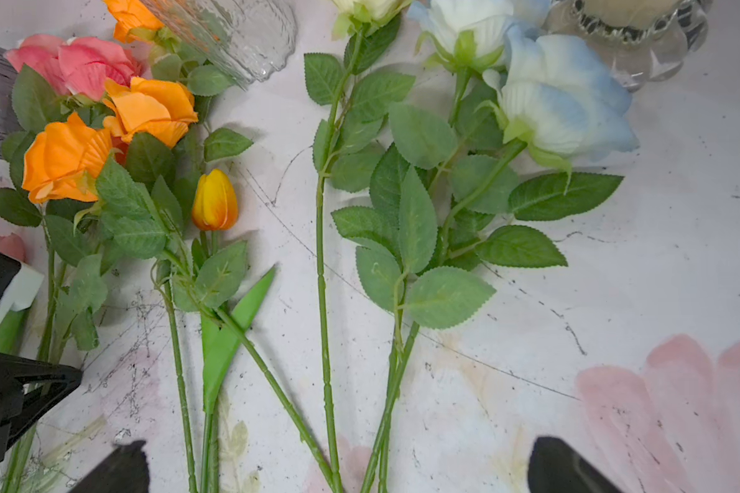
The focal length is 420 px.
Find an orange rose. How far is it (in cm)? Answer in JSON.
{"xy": [68, 152], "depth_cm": 30.3}
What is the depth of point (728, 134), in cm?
23.7
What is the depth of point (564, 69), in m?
0.218
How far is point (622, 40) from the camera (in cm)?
24.3
